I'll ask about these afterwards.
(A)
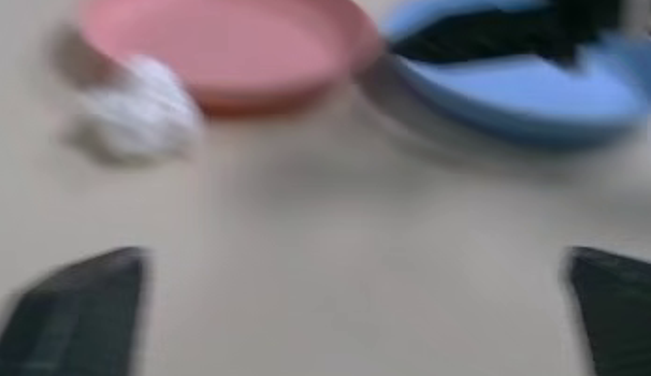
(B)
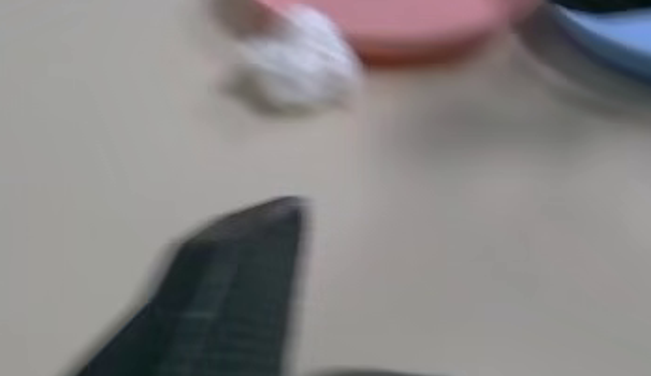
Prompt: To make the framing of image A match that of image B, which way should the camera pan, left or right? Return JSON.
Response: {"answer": "left"}

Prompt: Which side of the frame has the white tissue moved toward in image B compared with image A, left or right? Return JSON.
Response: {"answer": "right"}

